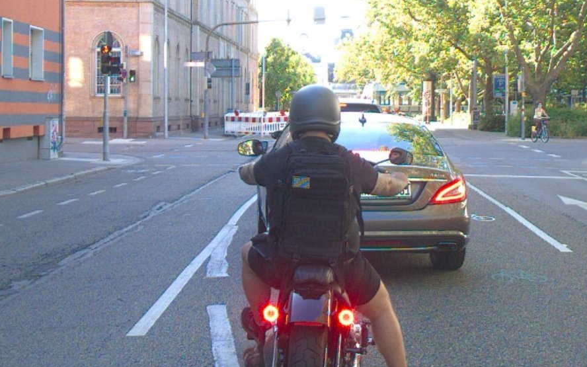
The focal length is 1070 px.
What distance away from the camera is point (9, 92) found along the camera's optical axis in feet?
88.4

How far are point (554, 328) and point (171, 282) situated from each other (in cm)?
368

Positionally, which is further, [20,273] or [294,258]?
[20,273]

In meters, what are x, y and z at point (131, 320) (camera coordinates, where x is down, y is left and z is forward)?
(0.94, 1.18, 7.97)

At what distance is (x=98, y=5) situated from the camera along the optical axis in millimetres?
48426

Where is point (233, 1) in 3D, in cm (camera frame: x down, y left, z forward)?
(-1269, 443, 7800)

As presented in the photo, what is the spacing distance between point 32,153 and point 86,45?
19939 millimetres

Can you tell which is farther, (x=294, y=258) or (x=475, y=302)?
(x=475, y=302)

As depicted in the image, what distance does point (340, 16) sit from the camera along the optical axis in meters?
51.3

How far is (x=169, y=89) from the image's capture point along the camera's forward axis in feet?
177

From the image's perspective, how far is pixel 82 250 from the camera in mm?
12286

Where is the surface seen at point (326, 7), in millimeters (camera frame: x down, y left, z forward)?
(-8131, -1573, 51561)

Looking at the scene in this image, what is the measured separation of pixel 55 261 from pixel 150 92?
3777 centimetres

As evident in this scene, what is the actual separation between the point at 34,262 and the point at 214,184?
11.0m

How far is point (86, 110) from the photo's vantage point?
48806mm

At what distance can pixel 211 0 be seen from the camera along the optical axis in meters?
67.1

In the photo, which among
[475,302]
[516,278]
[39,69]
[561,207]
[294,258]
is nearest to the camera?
[294,258]

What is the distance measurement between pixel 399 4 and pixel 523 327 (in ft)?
230

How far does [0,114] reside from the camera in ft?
86.0

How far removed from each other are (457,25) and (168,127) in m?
26.9

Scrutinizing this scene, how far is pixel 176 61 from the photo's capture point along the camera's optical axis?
55.3 metres

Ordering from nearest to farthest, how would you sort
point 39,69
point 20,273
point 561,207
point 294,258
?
point 294,258 → point 20,273 → point 561,207 → point 39,69
